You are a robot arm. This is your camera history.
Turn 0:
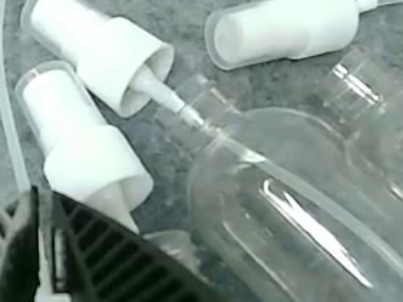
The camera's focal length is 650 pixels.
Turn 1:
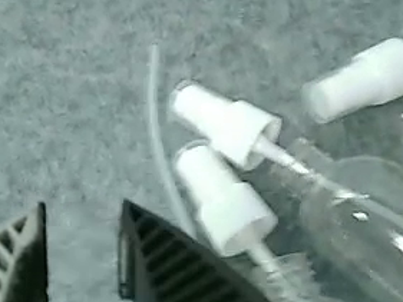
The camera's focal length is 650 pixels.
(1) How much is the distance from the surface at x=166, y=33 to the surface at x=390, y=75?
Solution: around 3.6 inches
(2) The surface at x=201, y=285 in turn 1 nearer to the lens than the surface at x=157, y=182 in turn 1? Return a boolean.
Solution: true
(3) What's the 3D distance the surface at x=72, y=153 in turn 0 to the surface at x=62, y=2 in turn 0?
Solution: around 2.0 inches
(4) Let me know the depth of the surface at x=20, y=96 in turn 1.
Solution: around 10.5 inches
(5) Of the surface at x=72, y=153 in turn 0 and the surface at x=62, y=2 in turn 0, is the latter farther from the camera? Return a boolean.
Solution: true
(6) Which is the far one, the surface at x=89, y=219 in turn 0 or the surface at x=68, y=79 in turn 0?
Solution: the surface at x=68, y=79 in turn 0
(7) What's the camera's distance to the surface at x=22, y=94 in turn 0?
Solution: around 6.6 inches
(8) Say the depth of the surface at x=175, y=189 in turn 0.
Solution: around 7.0 inches
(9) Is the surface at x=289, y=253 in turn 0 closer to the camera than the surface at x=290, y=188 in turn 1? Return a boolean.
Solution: true
